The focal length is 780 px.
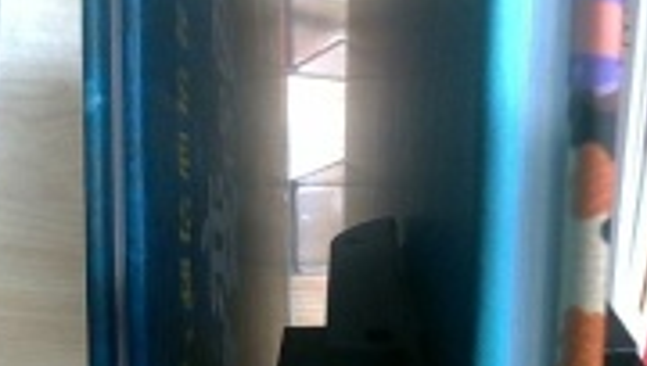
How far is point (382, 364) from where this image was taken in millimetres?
82

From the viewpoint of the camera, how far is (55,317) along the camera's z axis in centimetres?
34.6

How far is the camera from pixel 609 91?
0.207ft

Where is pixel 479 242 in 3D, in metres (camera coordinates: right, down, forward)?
(0.013, 0.005, 0.065)

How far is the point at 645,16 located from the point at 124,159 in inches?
11.20

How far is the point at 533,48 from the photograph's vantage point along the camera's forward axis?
6.4 cm

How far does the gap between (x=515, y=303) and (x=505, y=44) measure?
21mm

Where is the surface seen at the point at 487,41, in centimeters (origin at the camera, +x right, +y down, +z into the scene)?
(1.3, -1.1, 6.5)

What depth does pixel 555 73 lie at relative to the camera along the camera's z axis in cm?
6.3

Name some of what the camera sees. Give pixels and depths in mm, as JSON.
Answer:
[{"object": "book", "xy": [505, 116], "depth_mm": 64}]

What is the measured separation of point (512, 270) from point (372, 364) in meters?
0.03

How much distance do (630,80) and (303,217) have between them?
0.17 meters

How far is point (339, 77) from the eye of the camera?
1.350ft

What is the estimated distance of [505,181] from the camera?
64 mm

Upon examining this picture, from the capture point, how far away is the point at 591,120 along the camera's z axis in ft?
0.21
